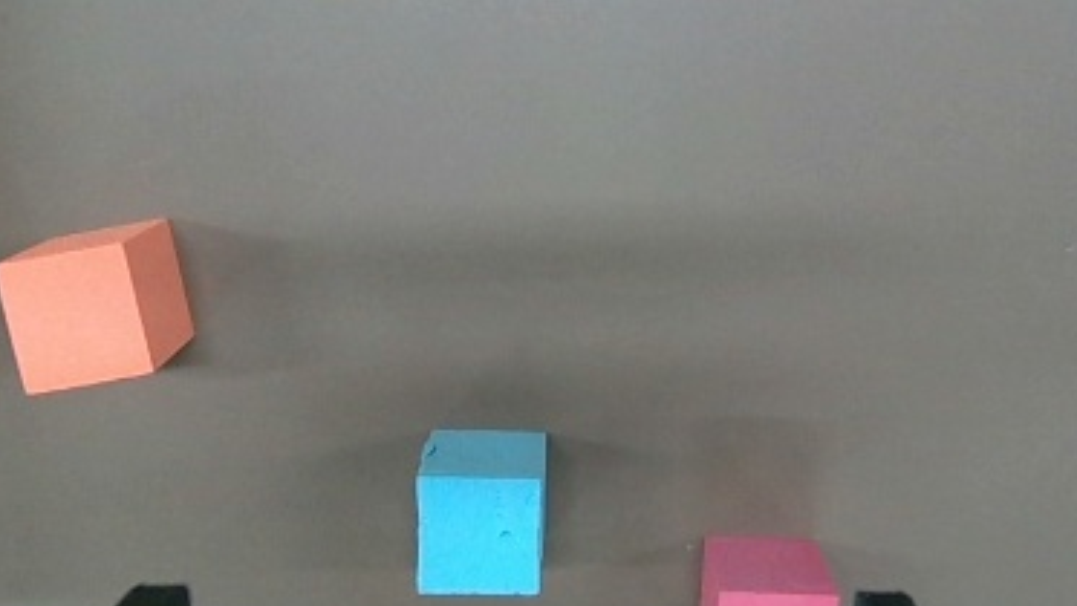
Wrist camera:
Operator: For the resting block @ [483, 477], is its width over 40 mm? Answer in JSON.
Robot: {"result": true}
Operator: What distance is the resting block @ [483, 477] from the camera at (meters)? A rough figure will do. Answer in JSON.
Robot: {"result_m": 0.51}
